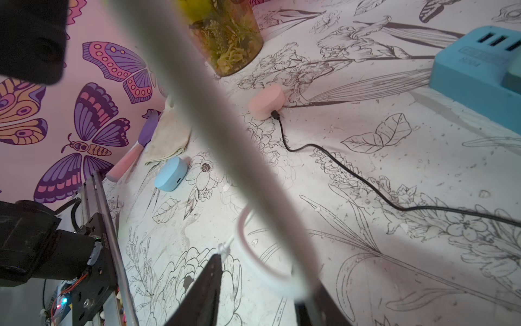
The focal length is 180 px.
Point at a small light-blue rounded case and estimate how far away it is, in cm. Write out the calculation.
Pixel: (169, 178)
Opposite edges: (162, 168), (180, 181)
Span in the image = sqrt((180 - 162)**2 + (181 - 168)**2) = 22 px
Actual span ~ 3.9 cm
Distance = focal length * actual span / span in the image = 180 * 3.9 / 22 = 31.9 cm
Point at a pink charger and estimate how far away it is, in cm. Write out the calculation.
Pixel: (268, 101)
Opposite edges: (252, 113), (282, 91)
Span in the image = sqrt((282 - 252)**2 + (113 - 91)**2) = 37 px
Actual span ~ 5.5 cm
Distance = focal length * actual span / span in the image = 180 * 5.5 / 37 = 26.8 cm
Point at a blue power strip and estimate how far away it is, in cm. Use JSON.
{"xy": [471, 65], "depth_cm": 15.6}
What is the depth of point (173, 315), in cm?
6.1
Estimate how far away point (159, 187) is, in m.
0.304
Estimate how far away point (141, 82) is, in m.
0.557
